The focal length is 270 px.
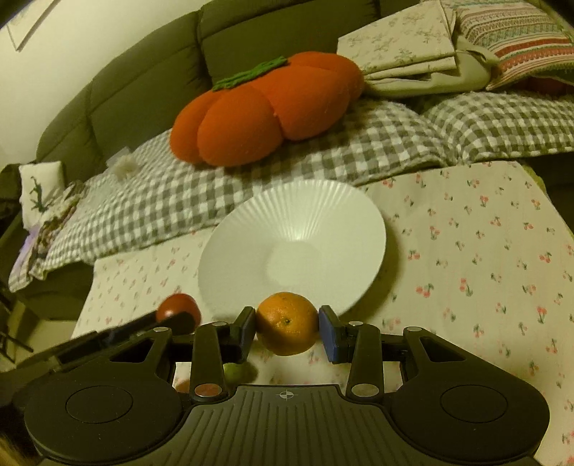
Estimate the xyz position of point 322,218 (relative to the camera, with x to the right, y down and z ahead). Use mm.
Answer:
(41, -35, 315)

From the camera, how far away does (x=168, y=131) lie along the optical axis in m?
0.75

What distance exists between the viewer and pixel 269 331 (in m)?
0.12

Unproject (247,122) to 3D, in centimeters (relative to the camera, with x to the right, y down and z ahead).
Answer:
(-5.4, -16.7, 32.8)

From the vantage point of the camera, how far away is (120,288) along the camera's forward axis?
1.317 ft

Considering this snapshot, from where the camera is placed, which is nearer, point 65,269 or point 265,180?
point 265,180

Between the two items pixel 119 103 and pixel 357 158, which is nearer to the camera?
pixel 357 158

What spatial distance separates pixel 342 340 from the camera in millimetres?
96

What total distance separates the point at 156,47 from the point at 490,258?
1.10 metres

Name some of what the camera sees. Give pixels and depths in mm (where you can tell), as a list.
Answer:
- green fruit (239, 373): 225 mm
- tomato (178, 308)

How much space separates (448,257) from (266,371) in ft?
0.71

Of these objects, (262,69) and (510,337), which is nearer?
(510,337)

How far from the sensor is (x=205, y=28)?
64.0 cm

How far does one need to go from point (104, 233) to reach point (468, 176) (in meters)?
0.65

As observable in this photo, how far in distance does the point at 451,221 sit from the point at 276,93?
0.28m

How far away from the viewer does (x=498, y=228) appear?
0.23m

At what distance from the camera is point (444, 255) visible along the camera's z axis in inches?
9.68

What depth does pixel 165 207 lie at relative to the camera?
42.2cm
